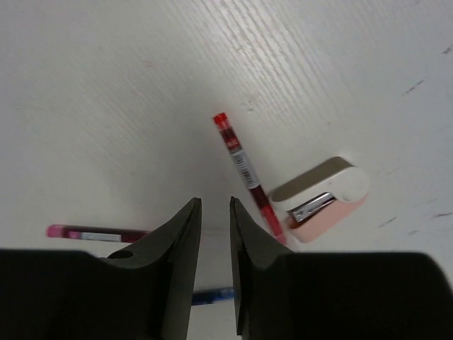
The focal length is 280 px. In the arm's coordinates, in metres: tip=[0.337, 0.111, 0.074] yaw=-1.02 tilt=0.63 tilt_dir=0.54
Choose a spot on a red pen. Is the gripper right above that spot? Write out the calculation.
Red pen: at (238, 155)
Spot straight below the gripper: (217, 175)
Error right in the picture ≈ 0.015 m
Error up in the picture ≈ 0.017 m
Picture right, in the arm's axes = (cos(yaw), sin(yaw)) = (cos(-1.02), sin(-1.02)) = (0.523, -0.852)
Picture up, in the arm's axes = (-sin(yaw), cos(yaw)) = (0.852, 0.523)
Move = error right × picture right + error up × picture up = 0.015 × (0.523, -0.852) + 0.017 × (0.852, 0.523) = (0.022, -0.004) m
Target = tip + move = (0.337, 0.111) + (0.022, -0.004) = (0.359, 0.107) m
Length of the move = √(0.022² + (-0.004)²) = 0.022 m
Lined up (within 0.02 m)? 0.022 ≥ 0.02, so no
